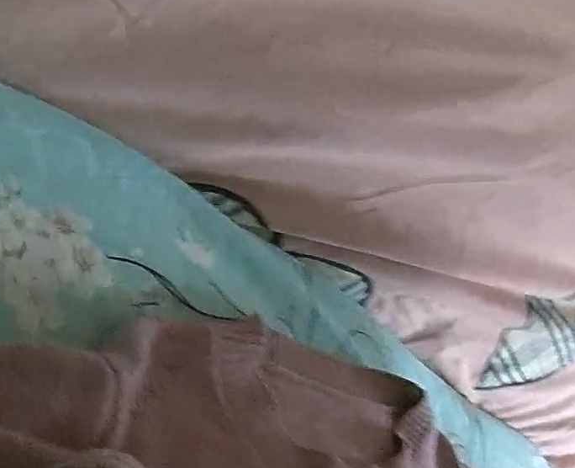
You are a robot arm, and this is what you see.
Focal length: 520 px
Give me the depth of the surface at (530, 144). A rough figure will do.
0.39 m
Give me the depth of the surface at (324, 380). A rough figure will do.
0.32 m
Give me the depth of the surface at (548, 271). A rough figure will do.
0.44 m
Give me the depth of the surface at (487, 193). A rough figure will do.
0.40 m
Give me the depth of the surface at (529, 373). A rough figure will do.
0.53 m
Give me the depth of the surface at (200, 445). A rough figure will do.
0.22 m
